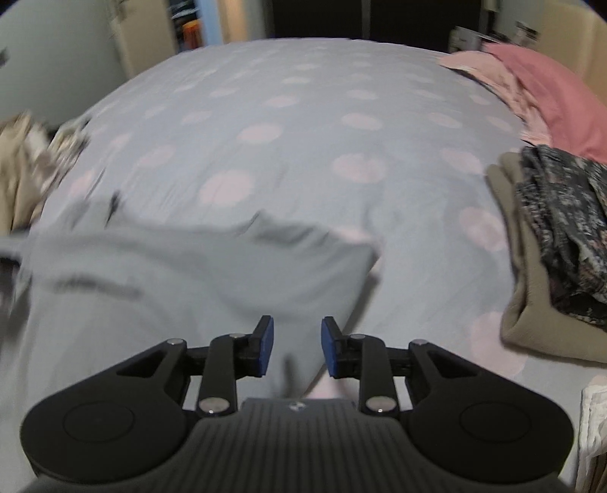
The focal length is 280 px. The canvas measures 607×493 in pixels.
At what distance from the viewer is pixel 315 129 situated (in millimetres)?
430

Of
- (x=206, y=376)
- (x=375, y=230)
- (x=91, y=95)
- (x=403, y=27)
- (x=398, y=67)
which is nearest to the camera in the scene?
(x=206, y=376)

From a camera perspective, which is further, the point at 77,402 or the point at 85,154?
the point at 85,154

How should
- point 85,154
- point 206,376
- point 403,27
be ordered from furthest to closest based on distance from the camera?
point 403,27
point 85,154
point 206,376

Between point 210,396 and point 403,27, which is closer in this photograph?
point 210,396

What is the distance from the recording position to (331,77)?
23.77 inches

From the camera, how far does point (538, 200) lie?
205 mm

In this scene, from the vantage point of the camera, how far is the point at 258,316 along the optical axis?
0.773 ft

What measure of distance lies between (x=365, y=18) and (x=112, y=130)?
6.000 ft

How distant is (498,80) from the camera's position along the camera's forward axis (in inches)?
22.54

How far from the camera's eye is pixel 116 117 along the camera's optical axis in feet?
1.964

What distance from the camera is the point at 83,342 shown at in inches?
8.60

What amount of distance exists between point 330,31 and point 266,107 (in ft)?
5.567

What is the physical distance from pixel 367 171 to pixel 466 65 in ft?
2.494

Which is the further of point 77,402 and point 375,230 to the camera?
point 375,230

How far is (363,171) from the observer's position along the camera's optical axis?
0.353m

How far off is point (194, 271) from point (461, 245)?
282 millimetres

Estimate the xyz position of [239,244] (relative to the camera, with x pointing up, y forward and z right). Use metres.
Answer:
(0.012, 0.282, -0.058)

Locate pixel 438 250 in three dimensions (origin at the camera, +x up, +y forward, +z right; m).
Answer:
(0.006, 0.270, 0.147)

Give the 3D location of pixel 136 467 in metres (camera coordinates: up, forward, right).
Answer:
(-0.037, 0.034, -0.029)

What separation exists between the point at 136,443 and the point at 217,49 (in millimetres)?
1410

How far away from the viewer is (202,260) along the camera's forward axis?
0.278m

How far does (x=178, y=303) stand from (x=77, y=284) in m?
0.148
